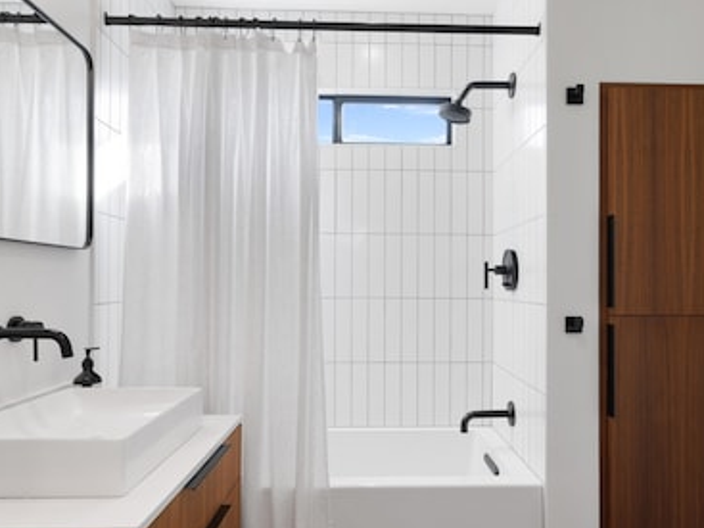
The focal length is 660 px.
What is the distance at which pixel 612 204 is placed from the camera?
7.20ft

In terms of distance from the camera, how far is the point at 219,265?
2.22 metres

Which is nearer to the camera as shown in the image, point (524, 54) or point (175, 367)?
point (175, 367)

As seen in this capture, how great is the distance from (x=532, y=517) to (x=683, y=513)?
0.51 m

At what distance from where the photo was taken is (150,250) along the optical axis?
2194 millimetres

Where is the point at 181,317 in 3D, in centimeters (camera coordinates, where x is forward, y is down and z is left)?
(219, 18, 56)

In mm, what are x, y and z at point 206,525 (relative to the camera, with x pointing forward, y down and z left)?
(1663, 660, 366)

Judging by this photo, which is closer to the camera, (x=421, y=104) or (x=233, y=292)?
(x=233, y=292)

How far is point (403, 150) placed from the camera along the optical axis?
333cm

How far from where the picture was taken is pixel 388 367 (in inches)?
131

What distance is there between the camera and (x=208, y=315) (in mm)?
2221

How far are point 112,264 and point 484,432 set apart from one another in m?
1.78

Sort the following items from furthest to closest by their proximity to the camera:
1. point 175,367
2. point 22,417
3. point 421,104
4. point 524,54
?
point 421,104
point 524,54
point 175,367
point 22,417

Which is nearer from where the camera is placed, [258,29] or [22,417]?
[22,417]

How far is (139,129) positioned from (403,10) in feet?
5.28

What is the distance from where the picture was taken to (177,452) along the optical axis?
1651 mm

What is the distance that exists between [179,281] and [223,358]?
0.96ft

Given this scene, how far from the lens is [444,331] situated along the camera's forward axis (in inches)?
131

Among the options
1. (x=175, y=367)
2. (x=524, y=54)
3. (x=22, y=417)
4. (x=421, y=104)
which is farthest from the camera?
(x=421, y=104)

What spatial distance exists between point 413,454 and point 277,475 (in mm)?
1157

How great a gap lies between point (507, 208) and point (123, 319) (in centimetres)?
168

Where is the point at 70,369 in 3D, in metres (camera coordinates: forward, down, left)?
(2.09, 0.33, 0.88)

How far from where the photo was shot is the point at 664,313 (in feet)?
7.15
